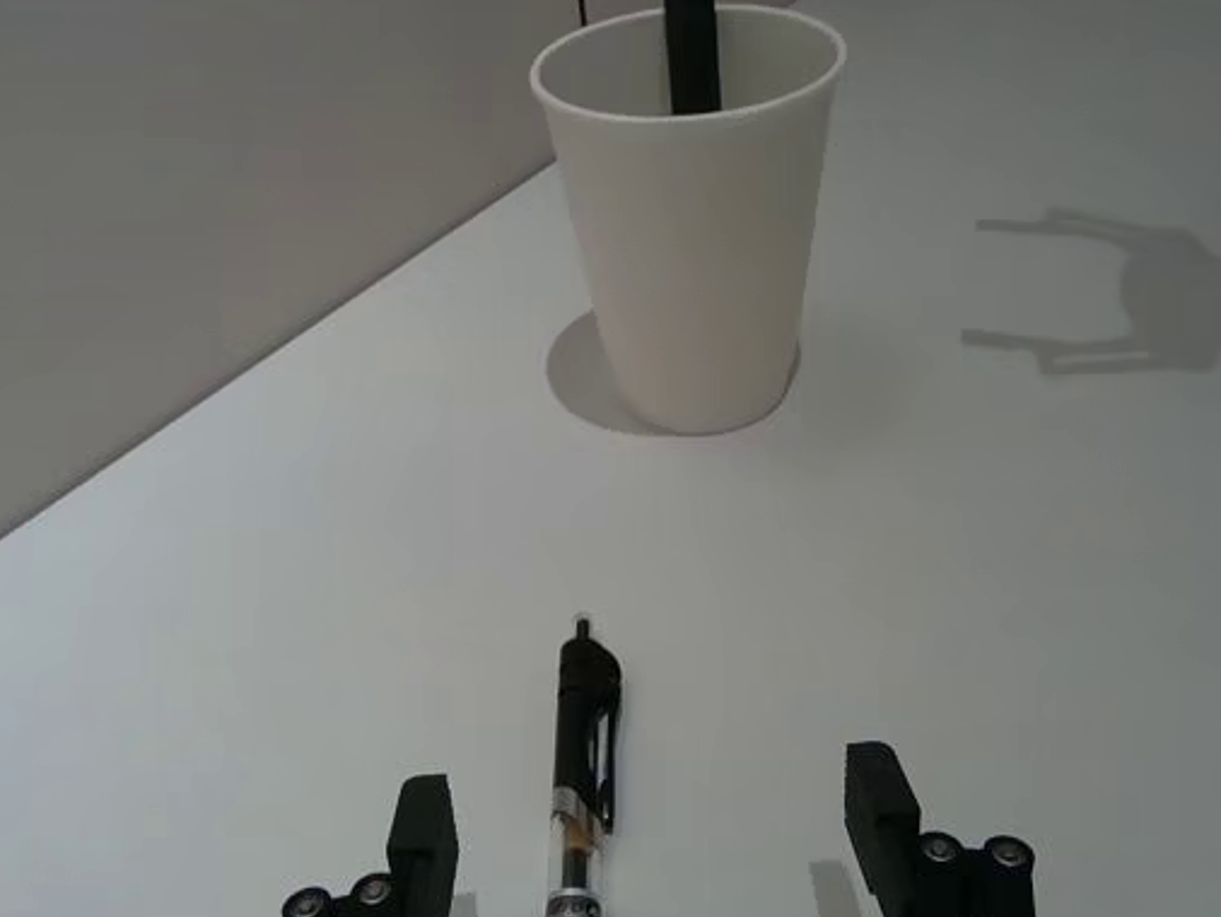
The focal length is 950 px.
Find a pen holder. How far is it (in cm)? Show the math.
Pixel: (691, 206)
Endpoints: (579, 249), (819, 183)
Apparent span = sqrt((819 - 579)^2 + (249 - 183)^2) = 249 px
Actual span: about 7.1 cm
Depth = focal length * actual span / apparent span = 950 * 7.1 / 249 = 27.1 cm
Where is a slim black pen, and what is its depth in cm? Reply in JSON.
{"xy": [696, 78], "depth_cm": 28.0}
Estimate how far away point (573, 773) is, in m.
0.222
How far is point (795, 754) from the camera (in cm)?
23.2
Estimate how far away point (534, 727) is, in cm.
24.4
